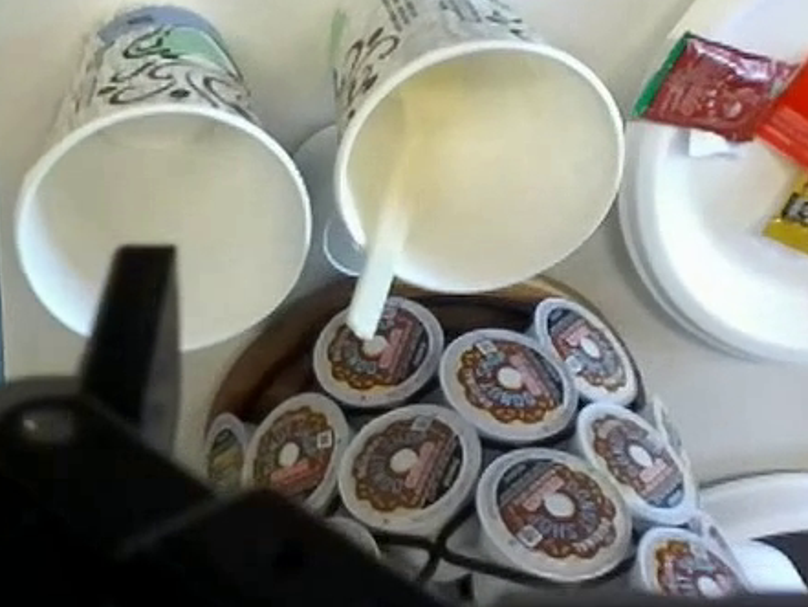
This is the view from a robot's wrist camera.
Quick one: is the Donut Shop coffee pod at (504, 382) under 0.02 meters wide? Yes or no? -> No
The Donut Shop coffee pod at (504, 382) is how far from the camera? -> 0.478 meters
